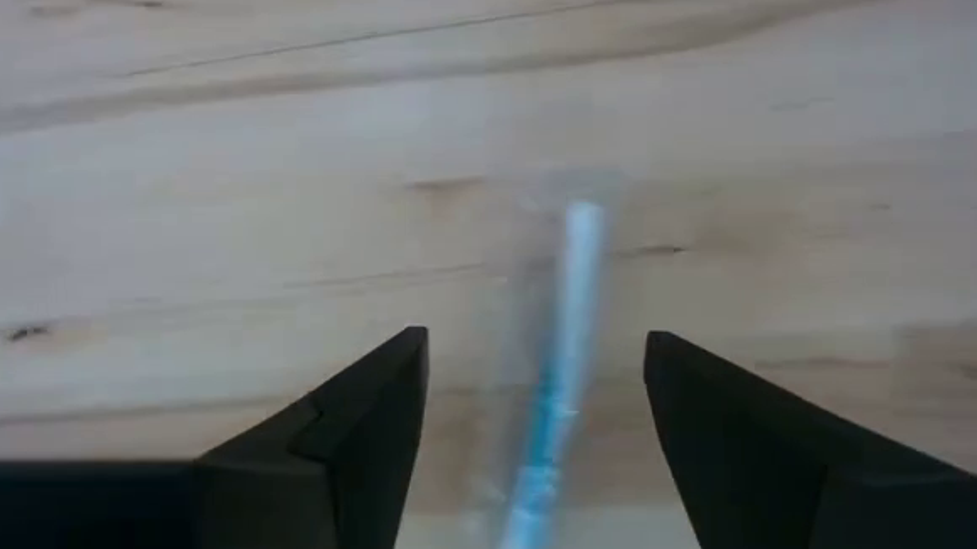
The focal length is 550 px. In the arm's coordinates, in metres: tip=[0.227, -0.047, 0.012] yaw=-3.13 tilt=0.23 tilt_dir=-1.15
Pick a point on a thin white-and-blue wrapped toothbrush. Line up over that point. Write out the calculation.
Thin white-and-blue wrapped toothbrush: at (556, 344)
Where the gripper would land: (540, 316)
Offset right in the image ≈ 0.004 m
Offset up in the image ≈ -0.007 m
Image right, in the arm's axes = (cos(yaw), sin(yaw)) = (cos(-3.13), sin(-3.13)) = (-1.000, -0.012)
Image up, in the arm's axes = (-sin(yaw), cos(yaw)) = (0.012, -1.000)
Move = offset right × image right + offset up × image up = 0.004 × (-1.000, -0.012) + (-0.007) × (0.012, -1.000) = (-0.004, 0.007) m
Target = tip + move = (0.227, -0.047) + (-0.004, 0.007) = (0.223, -0.040) m
Length of the move = √((-0.004)² + 0.007²) = 0.008 m
Lined up to begin with (within 0.02 m)? 0.008 < 0.02, so yes
